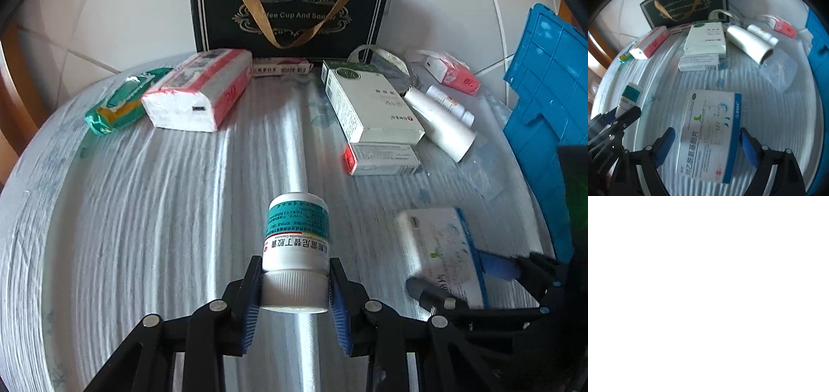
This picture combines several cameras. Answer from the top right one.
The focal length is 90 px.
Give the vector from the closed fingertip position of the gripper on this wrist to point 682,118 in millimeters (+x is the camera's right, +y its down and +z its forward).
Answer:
(-40, -11, 17)

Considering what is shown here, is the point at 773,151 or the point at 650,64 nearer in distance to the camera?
the point at 773,151

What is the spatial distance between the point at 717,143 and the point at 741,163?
55 millimetres

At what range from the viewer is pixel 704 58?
15.7cm

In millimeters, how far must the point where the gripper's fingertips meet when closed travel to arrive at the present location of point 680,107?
58

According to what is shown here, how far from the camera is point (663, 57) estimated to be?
0.683ft

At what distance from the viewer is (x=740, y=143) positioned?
0.356 feet

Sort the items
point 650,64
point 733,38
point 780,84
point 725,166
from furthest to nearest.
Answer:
point 650,64, point 733,38, point 780,84, point 725,166

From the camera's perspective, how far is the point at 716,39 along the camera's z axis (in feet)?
0.496

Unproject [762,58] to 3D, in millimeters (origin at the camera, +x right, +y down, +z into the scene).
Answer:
(100, -79, 133)

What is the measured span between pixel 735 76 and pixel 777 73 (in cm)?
9.8

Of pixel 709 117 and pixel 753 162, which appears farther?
pixel 709 117

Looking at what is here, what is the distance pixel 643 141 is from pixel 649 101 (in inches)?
3.23

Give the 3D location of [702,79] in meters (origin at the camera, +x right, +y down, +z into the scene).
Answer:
(-0.008, -0.041, 0.164)

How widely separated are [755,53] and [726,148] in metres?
0.161

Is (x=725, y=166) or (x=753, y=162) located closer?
(x=753, y=162)

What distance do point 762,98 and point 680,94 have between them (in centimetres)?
14.3

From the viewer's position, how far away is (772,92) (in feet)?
0.441

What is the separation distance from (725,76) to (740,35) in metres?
0.098

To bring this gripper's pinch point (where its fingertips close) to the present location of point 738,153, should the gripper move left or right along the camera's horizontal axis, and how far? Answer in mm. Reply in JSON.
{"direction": "right", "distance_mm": 45}

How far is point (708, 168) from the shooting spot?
95mm

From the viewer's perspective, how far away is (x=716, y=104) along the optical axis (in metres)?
0.125

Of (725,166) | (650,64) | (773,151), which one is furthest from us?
(650,64)

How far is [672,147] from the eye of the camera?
133mm

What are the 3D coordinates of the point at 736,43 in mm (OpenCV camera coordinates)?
(64, -127, 161)

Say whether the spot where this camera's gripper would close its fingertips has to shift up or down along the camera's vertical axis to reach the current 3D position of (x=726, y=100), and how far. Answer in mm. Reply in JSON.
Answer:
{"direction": "up", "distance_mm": 39}

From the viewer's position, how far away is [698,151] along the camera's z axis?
0.344ft
